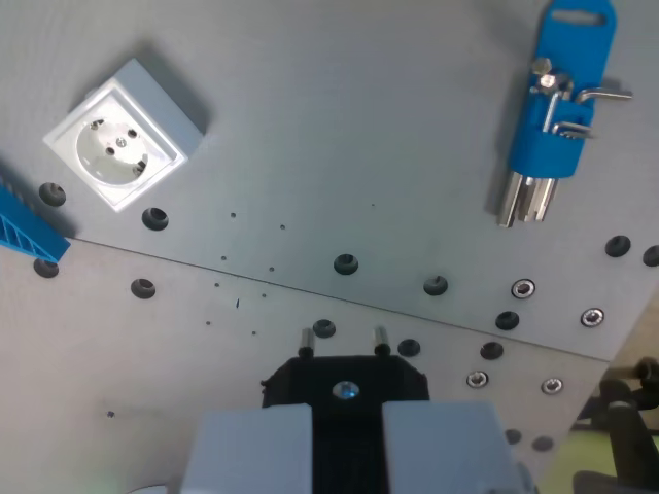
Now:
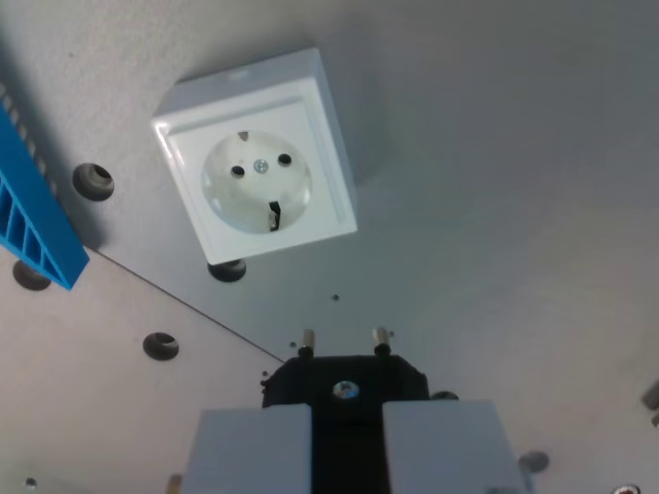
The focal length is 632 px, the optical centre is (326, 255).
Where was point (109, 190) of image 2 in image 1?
[64, 196]
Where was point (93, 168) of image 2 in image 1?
[52, 186]
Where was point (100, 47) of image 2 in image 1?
[18, 110]
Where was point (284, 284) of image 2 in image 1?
[196, 218]
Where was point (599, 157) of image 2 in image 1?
[347, 53]
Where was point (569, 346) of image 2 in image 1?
[409, 191]
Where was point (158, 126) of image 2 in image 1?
[46, 140]
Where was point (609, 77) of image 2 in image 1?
out of view
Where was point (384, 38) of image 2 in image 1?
[170, 35]
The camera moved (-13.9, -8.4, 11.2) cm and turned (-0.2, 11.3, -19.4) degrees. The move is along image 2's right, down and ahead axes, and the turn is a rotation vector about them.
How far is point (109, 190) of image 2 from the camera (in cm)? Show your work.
Same point in image 1: (64, 196)
Lens distortion: small
Without the rotation = (64, 196) rotated by (0.2, -11.3, 19.4) degrees = (-54, 72)
Disparity in x = -54 - 109 = -163 px
Pixels from centre = -54 - 326 = -380 px
Depth = (focal length × move right - pixels from centre × move ahead) / disparity = (632 × (-13.9) - (-380) × 11.2) / (-163) = (-8784.8 - (-4256)) / (-163) = -4528.8 / (-163) = 27.8 cm
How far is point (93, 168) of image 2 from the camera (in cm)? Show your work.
Same point in image 1: (52, 186)
Lens distortion: small
Without the rotation = (52, 186) rotated by (0.2, -11.3, 19.4) degrees = (-64, 57)
Disparity in x = -64 - 93 = -157 px
Pixels from centre = -64 - 326 = -390 px
Depth = (focal length × move right - pixels from centre × move ahead) / disparity = (632 × (-13.9) - (-390) × 11.2) / (-157) = (-8784.8 - (-4368)) / (-157) = -4416.8 / (-157) = 28.1 cm
